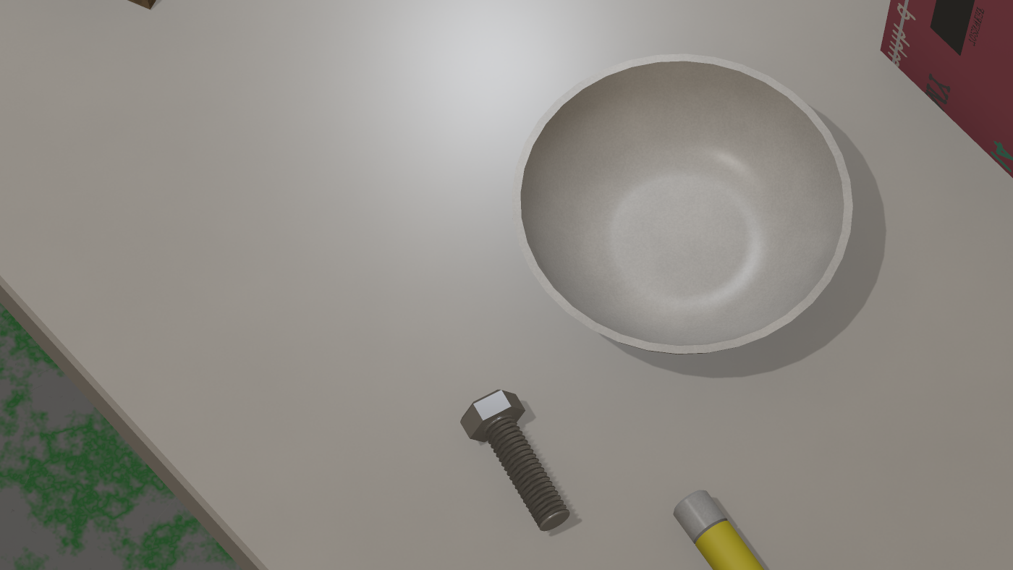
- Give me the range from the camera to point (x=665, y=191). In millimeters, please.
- 960 mm
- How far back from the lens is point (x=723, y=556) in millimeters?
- 888 mm
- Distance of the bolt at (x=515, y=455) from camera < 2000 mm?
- yes
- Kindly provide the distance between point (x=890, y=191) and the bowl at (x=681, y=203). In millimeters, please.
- 75 mm
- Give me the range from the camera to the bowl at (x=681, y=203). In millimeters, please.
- 957 mm
